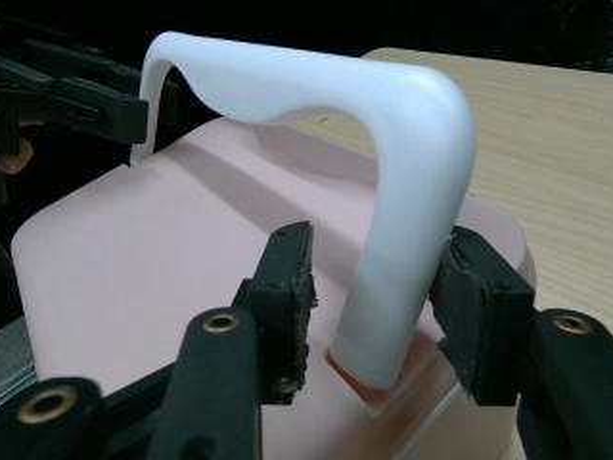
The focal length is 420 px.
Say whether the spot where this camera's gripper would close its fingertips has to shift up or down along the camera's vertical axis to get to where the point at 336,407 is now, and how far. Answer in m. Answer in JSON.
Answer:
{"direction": "down", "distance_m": 0.030}

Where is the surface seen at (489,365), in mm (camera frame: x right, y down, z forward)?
(32, 23, 70)

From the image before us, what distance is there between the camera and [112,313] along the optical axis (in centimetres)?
15.0

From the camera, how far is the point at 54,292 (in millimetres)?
173

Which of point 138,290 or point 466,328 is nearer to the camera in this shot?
point 466,328

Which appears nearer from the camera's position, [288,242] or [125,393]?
[125,393]

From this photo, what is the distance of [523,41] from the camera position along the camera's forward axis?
1299 millimetres

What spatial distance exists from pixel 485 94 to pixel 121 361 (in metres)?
0.486

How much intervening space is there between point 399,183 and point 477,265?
21 mm

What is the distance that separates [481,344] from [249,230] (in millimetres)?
113

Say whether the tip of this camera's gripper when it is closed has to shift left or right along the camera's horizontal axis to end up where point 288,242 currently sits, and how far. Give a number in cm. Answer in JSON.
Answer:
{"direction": "left", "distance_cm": 2.0}

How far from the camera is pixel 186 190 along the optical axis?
20.4cm

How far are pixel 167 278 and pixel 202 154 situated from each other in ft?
0.295

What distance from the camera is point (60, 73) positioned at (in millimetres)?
243

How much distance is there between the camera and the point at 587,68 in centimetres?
153.1

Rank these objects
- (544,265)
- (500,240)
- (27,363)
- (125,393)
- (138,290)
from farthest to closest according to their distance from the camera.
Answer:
(27,363) > (544,265) > (138,290) > (500,240) > (125,393)

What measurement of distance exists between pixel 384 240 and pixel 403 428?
6.0 centimetres

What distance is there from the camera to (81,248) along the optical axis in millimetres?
191

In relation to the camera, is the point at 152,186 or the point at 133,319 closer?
the point at 133,319

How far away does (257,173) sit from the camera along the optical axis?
0.198 meters

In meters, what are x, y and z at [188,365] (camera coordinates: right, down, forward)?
(-0.016, 0.019, 0.059)

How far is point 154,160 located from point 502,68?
0.468m

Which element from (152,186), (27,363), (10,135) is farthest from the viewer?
(27,363)

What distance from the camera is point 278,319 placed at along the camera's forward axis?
7.2 cm

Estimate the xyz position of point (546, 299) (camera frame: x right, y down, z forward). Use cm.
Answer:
(16.1, 4.7, 26.7)

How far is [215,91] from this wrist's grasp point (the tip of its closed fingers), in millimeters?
79

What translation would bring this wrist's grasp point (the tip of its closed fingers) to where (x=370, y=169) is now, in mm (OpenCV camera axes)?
(11, -32, 65)
